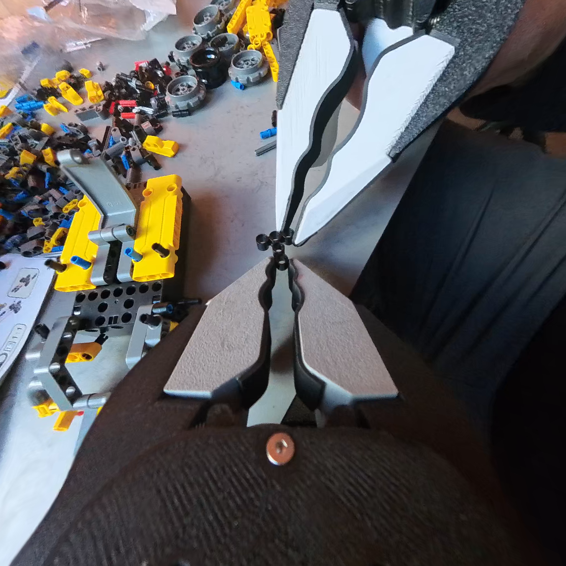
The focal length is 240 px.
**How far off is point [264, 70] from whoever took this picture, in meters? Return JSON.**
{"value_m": 0.226}

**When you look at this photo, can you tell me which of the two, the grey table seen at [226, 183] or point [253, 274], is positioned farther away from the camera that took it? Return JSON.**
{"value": "grey table seen at [226, 183]"}

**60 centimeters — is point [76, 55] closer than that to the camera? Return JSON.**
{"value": true}

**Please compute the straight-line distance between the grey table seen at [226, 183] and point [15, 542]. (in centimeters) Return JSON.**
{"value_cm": 24.5}

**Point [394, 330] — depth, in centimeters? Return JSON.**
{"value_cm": 27.2}

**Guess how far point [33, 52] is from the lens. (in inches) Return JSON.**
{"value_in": 11.5}

